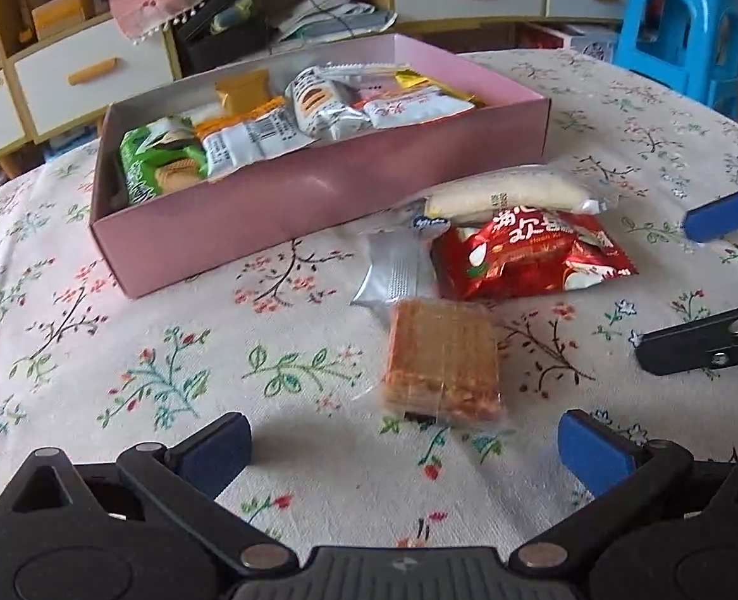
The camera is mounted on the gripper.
- Please estimate how far the spot at pixel (130, 350) lies from the table located at (91, 360). (Unit: cm) A rough figure will do.
- It's about 2 cm.
- Is the spot at pixel (113, 362) at a shallower depth than the box located at (306, 195)? Reply YES or NO.
- YES
- For this image, determine the depth of the spot at pixel (424, 283). (Unit: cm) A rough figure will do.
- 18 cm or so.
- Distance of the spot at pixel (377, 171) from the lens? (Unit: cm) A rough figure will do.
- I'd say 22 cm.
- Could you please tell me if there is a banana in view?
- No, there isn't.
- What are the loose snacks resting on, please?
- A floral-patterned tablecloth on a table
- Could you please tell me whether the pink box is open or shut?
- The pink box is open at the top.
